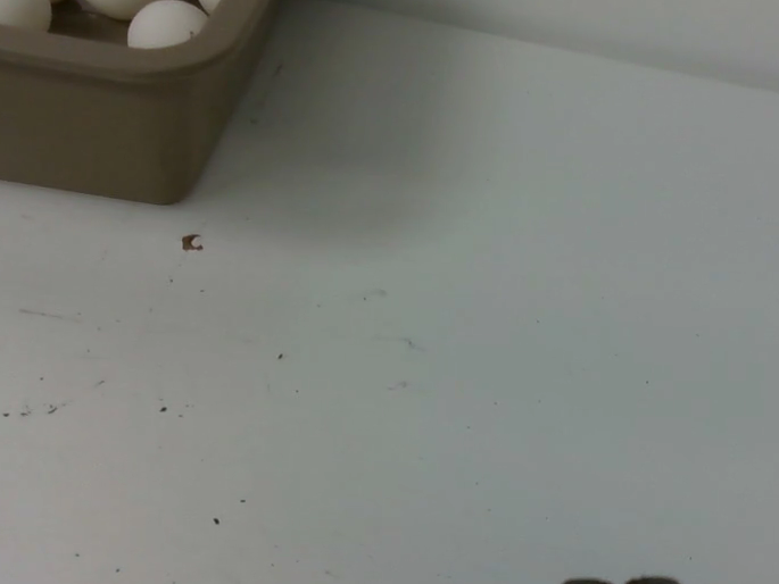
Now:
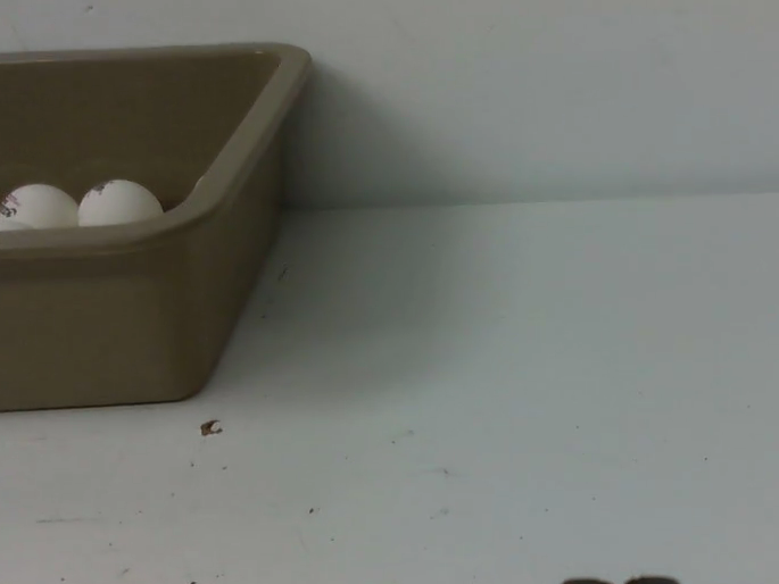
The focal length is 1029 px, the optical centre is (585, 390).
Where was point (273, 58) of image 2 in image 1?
out of view
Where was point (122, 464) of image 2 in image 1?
[103, 264]
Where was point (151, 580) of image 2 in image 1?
[125, 397]
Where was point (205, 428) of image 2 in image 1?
[186, 242]
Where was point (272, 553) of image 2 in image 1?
[238, 394]
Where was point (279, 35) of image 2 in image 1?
out of view
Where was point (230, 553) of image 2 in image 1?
[200, 386]
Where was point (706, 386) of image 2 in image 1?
[661, 304]
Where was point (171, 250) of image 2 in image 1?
[179, 78]
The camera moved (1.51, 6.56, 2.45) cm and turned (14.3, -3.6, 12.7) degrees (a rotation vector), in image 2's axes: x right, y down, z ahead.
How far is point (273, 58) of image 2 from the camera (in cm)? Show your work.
Same point in image 1: out of view, so can't triangulate
Estimated depth ≈ 51.7 cm
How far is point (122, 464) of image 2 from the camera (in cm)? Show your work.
Same point in image 1: (103, 264)
Lens distortion: small
With the camera's turn undone = (103, 264) rotated by (-14.3, 3.6, -12.7) degrees = (186, 621)
Disparity in y = 621 - 464 = 157 px
Pixels from centre = 621 - 390 = 231 px
Depth = (focal length · move down - pixels from centre · move ahead) / disparity = (1029 · 6.56 - 231 · 2.45) / 157 = (6750.24 - 565.95) / 157 = 6184.29 / 157 = 39.4 cm
